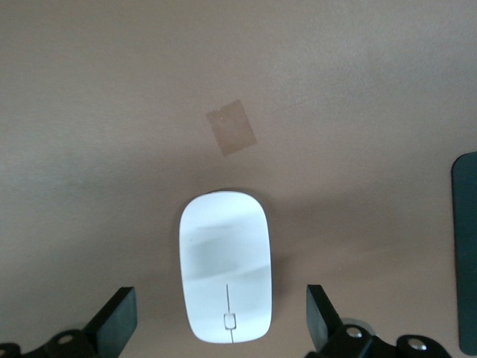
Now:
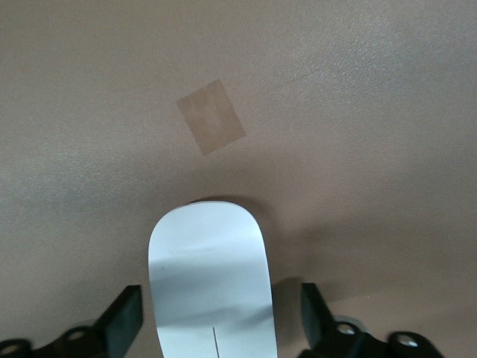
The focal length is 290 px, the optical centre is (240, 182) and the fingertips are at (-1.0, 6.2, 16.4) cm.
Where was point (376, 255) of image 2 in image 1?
[348, 235]
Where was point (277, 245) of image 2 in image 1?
[277, 226]
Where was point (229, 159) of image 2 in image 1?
[243, 160]
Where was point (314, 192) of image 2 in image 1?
[305, 188]
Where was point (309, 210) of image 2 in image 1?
[301, 201]
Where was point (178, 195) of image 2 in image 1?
[201, 186]
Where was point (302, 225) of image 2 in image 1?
[295, 212]
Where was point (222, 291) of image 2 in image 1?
[234, 256]
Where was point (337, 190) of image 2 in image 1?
[322, 187]
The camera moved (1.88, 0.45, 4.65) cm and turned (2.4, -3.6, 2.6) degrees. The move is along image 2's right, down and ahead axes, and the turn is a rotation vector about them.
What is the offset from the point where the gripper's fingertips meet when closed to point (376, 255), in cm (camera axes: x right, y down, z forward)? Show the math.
Same point in image 1: (348, 235)
Lens distortion: small, but the parallax is too slight for a reliable depth
Estimated depth: about 15.0 cm
Right of the camera = (x - centre x) * depth / focal length = (376 - 240) * 15.0 / 290 = 7.0 cm
Down from the camera = (y - centre y) * depth / focal length = (255 - 182) * 15.0 / 290 = 3.8 cm
From the fingertips = (right, down, depth) - fingertips = (7.0, 3.8, 15.0) - (-1.0, 6.2, 16.4) = (8.0, -2.4, -1.4) cm
If I closed now, would that point be between the fingertips? no
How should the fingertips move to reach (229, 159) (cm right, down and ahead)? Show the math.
Same point in image 1: (243, 160)
Lens distortion: small
Without the rotation = (243, 160) rotated by (-2.4, 3.6, -2.6) degrees = (261, 172)
Shift in x = 261 - 229 = 32 px
Pixels from centre = 261 - 240 = 21 px
Depth = (focal length * move right - pixels from centre * move ahead) / shift = (290 * 1.88 - 21 * 4.65) / 32 = (545.2 - 97.65) / 32 = 447.55 / 32 = 14.0 cm
Right of the camera = (x - centre x) * depth / focal length = (229 - 240) * 14.0 / 290 = -0.5 cm
Down from the camera = (y - centre y) * depth / focal length = (159 - 182) * 14.0 / 290 = -1.1 cm
From the fingertips = (right, down, depth) - fingertips = (-0.5, -1.1, 14.0) - (-1.0, 6.2, 16.4) = (0.5, -7.3, -2.4) cm
If I closed now, would that point be between the fingertips? no
